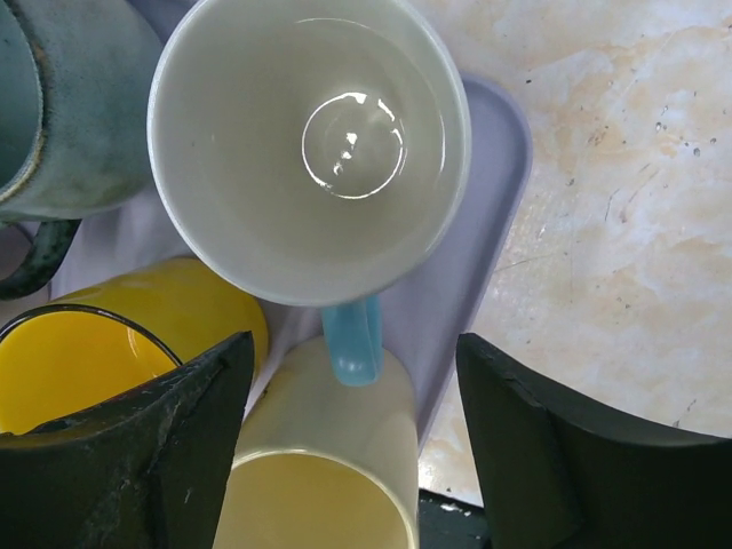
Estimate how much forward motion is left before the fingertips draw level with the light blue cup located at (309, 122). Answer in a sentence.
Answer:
Projected onto the approach axis, the distance from the fingertips to the light blue cup located at (309, 122) comes to 0.100 meters.
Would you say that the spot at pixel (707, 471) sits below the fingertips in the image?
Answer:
Yes.
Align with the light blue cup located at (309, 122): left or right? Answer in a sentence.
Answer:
Compared with the jaws, the light blue cup located at (309, 122) is off to the left.
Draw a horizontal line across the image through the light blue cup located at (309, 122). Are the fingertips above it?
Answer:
No.
